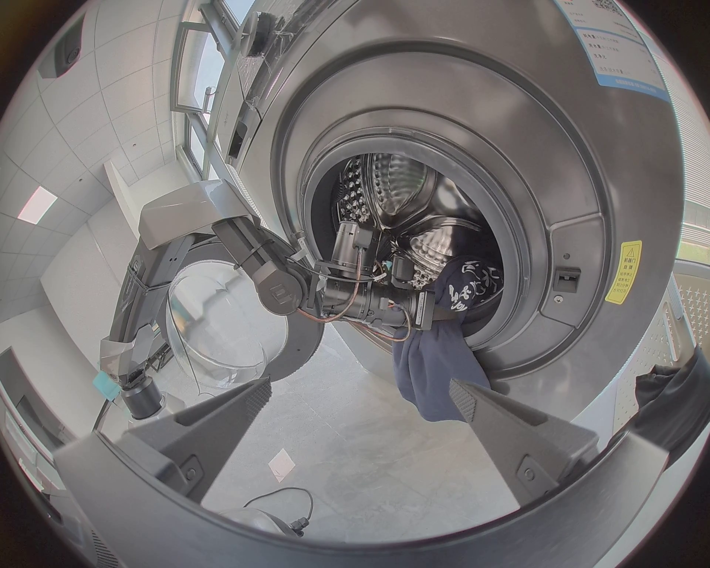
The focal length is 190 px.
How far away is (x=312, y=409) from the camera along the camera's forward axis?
2.033ft

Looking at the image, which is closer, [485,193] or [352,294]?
[485,193]

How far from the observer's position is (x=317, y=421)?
573 millimetres

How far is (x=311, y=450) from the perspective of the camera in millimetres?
486

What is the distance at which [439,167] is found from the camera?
125 millimetres

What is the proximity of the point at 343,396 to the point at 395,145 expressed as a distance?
71.2 cm

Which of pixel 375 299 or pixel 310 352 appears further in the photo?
pixel 310 352

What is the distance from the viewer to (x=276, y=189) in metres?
0.292

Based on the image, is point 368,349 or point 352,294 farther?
point 368,349

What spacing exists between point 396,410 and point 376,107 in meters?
0.659

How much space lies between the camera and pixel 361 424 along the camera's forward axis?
0.510 m

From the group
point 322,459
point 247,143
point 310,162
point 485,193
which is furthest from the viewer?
point 322,459

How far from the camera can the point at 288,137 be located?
0.648 feet

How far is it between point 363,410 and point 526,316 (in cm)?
56.7

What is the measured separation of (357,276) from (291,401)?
2.354ft

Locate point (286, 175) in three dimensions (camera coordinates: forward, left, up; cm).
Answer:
(25.5, 10.2, 16.1)

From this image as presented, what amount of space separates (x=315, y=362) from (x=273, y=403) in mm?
263

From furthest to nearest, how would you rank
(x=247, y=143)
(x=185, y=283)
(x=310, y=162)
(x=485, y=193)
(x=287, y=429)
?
(x=287, y=429)
(x=185, y=283)
(x=247, y=143)
(x=310, y=162)
(x=485, y=193)

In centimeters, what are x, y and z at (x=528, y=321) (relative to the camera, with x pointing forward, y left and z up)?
(15.1, -17.5, -3.8)

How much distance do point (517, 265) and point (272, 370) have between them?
0.538 meters

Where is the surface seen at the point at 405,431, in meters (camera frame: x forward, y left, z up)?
(0.442, -0.141, -0.409)

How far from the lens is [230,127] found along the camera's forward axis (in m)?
0.230

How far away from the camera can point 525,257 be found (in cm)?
12.3
